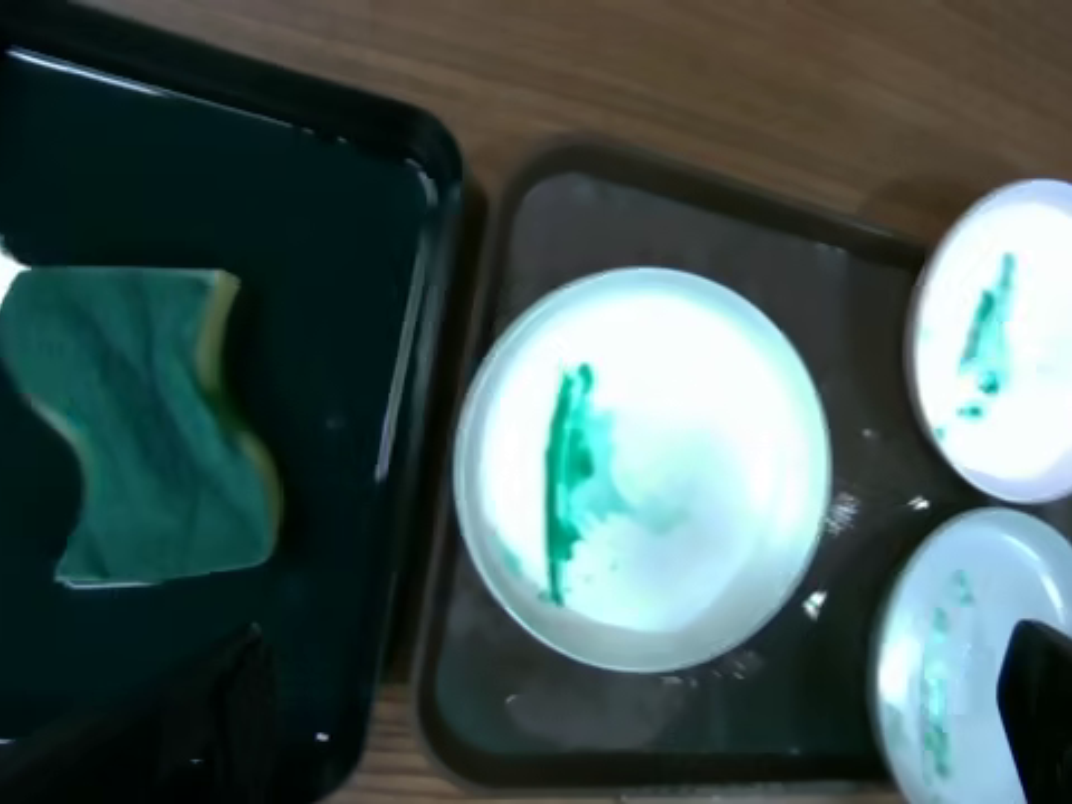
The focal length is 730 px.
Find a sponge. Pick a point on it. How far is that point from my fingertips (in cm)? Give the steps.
Where the fingertips would meet: pixel (631, 661), depth ~ 9.5 cm
Sponge: pixel (148, 425), depth ~ 25.2 cm
Ahead = object depth - fingertip depth = 25.2 - 9.5 = 15.7 cm
Right of the fingertips ~ -17.1 cm
Down from the fingertips ~ -2.7 cm
Total distance = sqrt(ahead**2 + right**2 + down**2) = sqrt(15.7**2 + (-17.1)**2 + (-2.7)**2) = 23.4 cm
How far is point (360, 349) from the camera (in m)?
0.308
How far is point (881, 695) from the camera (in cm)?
37.7
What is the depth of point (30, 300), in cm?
24.0
